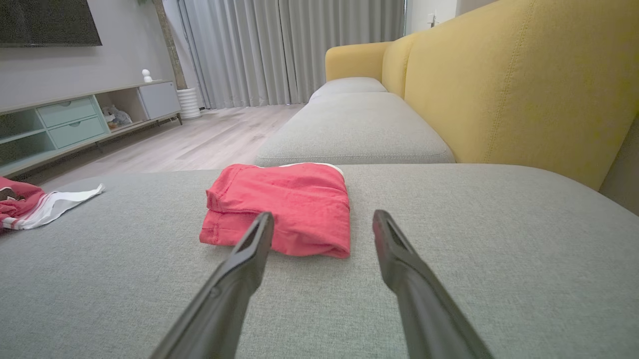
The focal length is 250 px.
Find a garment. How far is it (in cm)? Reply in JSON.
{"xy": [296, 191], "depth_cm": 28.2}
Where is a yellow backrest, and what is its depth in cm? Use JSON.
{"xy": [522, 71], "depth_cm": 47.2}
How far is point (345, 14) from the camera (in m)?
3.068
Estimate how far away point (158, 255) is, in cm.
28.7
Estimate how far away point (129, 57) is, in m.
2.551
